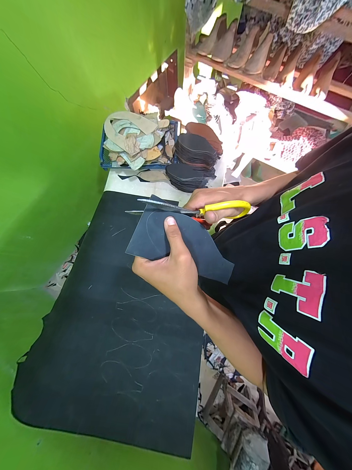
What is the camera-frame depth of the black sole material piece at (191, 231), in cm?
23.7
